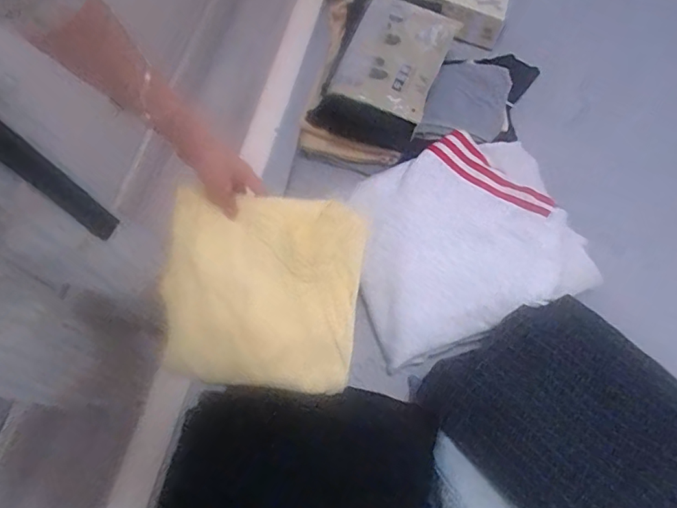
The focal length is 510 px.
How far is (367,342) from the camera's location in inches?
28.70

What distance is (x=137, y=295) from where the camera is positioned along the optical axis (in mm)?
771

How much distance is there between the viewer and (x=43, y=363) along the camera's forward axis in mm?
710

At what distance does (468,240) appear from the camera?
2.324 ft

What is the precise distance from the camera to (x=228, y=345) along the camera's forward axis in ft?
2.172

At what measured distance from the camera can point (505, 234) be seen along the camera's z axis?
698 mm

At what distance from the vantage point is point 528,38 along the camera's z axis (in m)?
1.157

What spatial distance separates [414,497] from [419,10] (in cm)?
74.2

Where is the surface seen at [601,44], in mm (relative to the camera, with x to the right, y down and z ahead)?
(614, -489, 1153)

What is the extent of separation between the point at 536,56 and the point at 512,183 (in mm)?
647

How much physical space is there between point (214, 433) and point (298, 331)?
16.8cm

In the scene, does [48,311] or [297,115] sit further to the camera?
[297,115]

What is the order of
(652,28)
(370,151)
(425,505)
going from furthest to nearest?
(652,28), (370,151), (425,505)

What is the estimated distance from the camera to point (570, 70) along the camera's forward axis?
3.752 ft

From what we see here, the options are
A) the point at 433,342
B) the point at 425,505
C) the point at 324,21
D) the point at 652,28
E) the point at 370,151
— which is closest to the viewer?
the point at 425,505

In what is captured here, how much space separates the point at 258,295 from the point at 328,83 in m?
0.343

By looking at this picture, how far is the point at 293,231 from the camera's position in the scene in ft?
2.199

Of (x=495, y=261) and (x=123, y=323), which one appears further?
(x=123, y=323)

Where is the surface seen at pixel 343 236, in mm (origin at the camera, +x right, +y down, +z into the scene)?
(7, -23, 662)

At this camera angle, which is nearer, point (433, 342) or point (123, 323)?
point (433, 342)

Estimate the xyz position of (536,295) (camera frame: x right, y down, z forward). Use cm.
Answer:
(25.9, 5.5, 65.7)

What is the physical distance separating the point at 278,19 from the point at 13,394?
1.812m

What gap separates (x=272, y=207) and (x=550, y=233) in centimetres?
37.6
